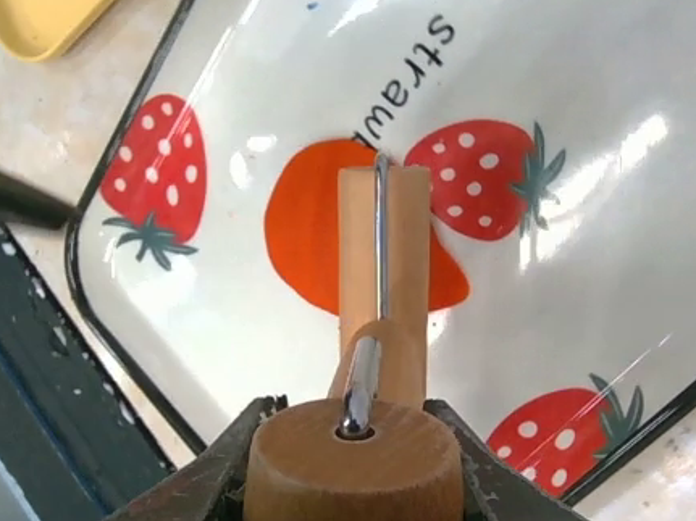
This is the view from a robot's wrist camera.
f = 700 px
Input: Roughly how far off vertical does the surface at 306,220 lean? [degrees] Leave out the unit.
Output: 88
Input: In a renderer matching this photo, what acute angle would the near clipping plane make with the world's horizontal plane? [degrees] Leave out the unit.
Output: 30
